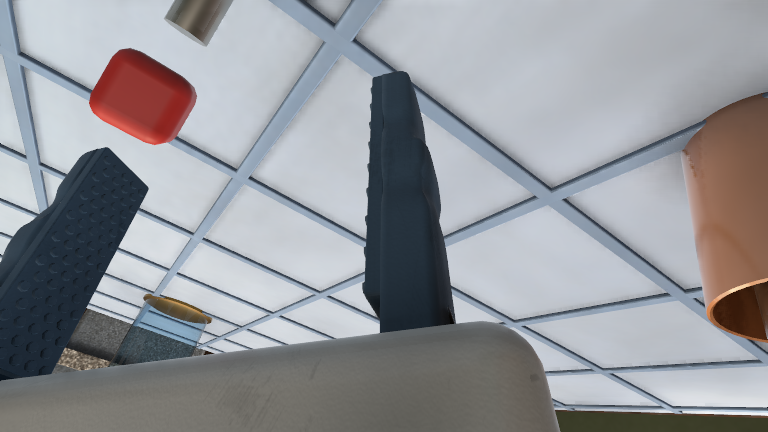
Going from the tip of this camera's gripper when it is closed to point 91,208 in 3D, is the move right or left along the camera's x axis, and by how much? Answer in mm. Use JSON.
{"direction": "left", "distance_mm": 94}

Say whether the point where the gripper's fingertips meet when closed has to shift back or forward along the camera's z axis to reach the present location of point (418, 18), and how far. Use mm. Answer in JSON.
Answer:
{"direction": "forward", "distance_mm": 151}

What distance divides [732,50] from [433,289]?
0.975ft

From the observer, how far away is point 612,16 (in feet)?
0.83

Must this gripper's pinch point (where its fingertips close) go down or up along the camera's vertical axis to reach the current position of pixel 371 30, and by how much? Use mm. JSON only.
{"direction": "up", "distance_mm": 99}

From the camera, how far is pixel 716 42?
252mm

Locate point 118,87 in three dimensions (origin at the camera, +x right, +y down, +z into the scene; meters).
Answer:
(-0.109, -0.053, 0.170)

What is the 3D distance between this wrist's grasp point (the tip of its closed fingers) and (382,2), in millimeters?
184

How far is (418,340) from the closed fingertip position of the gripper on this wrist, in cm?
9.3

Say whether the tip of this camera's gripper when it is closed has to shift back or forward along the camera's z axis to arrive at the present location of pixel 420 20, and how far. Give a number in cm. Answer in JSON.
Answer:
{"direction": "forward", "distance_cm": 15.2}

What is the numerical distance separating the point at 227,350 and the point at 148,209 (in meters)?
1.05

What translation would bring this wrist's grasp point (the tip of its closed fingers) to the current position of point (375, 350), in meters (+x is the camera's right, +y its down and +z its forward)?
(0.000, 0.053, -0.076)

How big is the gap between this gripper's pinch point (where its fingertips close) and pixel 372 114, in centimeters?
2.3

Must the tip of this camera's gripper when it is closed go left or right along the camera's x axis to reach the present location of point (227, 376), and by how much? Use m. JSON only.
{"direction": "left", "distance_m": 0.021}

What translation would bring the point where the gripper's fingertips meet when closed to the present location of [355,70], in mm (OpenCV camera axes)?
(-22, -82, 200)

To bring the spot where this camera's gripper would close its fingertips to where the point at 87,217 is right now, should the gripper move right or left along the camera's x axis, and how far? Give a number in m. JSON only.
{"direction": "left", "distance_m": 0.093}

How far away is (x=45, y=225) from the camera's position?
0.12m

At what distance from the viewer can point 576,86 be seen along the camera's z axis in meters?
0.30

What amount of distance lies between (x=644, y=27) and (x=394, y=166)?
0.814ft

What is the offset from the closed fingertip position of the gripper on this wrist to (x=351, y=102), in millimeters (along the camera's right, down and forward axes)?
(-27, -64, 230)
